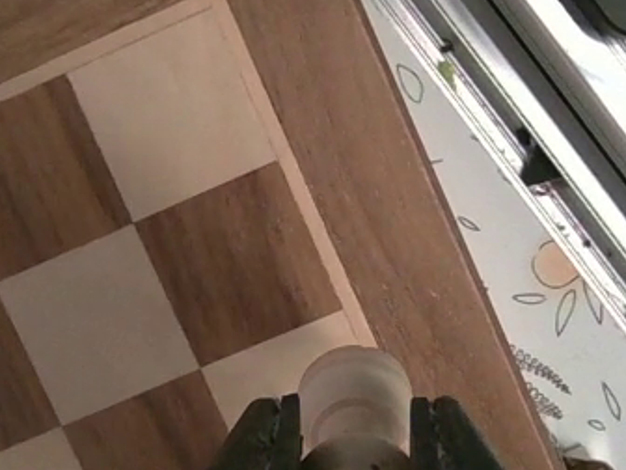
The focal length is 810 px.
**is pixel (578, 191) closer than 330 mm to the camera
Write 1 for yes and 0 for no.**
1

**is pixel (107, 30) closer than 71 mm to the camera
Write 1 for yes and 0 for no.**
0

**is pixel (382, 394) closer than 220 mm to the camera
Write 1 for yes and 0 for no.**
1

